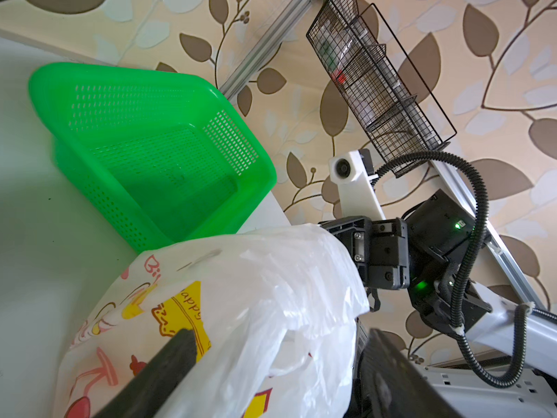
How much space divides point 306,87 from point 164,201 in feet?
1.63

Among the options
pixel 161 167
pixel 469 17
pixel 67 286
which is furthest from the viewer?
pixel 469 17

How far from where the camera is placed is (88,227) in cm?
28.6

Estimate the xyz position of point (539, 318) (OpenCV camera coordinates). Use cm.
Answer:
(31.5, 12.4, 27.7)

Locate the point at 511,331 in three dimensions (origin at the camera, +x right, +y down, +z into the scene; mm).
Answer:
(274, 134, 270)

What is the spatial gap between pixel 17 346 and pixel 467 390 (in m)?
0.52

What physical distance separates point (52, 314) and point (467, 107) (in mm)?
781

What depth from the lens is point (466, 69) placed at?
51.4cm

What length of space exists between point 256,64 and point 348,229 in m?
0.63

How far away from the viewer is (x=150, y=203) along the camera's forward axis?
0.36 m

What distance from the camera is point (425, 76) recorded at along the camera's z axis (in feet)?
1.79

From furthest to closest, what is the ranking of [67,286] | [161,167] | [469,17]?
[469,17] → [161,167] → [67,286]

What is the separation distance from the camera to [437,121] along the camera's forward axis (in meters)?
0.55

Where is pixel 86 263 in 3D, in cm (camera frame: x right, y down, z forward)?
(-21.8, 5.8, 26.6)

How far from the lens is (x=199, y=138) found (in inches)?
21.11

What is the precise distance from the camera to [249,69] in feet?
2.28

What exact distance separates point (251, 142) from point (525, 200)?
630mm

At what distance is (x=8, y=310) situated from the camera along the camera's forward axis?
0.684 ft

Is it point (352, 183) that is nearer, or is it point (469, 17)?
point (352, 183)

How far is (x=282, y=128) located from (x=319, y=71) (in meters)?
0.18

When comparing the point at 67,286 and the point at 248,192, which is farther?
the point at 248,192

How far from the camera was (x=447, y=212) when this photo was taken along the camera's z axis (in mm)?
271

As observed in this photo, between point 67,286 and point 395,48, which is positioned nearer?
point 67,286
